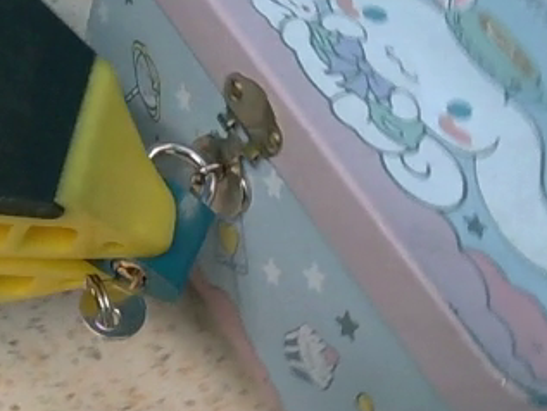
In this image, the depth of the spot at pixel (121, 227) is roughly 5 inches.
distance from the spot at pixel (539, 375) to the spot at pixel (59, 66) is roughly 4 inches
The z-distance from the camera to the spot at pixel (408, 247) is 5 inches.
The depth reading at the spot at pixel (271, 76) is 6 inches.
